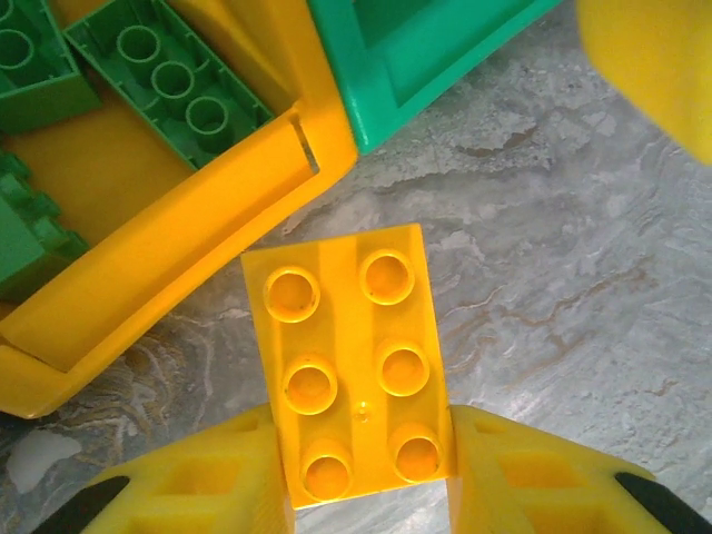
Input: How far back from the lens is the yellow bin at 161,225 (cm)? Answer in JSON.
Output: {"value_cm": 11.3}
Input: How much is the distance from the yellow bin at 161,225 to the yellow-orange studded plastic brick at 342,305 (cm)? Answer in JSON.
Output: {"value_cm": 6.4}
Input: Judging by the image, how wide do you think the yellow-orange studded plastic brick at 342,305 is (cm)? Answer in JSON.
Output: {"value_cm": 3.1}
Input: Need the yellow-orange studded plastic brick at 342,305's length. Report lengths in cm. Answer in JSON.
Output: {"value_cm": 4.6}
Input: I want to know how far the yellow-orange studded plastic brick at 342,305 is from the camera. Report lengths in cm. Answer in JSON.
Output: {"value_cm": 7.5}
